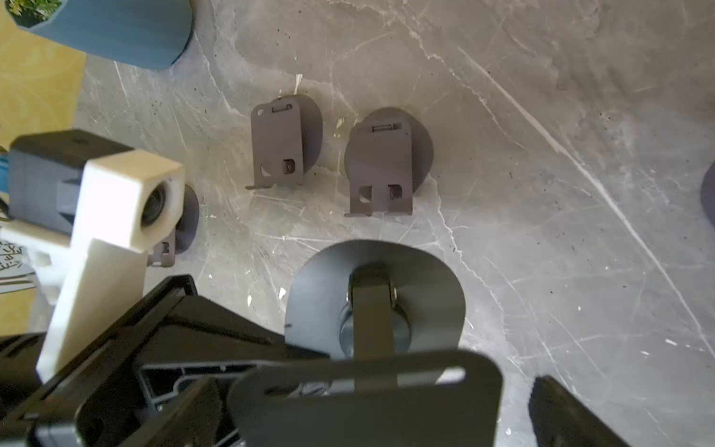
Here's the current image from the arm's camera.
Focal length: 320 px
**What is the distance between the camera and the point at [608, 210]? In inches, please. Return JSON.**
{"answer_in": 9.2}

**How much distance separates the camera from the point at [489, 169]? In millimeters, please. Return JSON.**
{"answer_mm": 267}

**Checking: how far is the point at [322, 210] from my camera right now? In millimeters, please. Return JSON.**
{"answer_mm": 325}

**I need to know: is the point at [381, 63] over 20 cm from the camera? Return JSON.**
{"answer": true}

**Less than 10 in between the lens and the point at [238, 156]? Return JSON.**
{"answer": false}

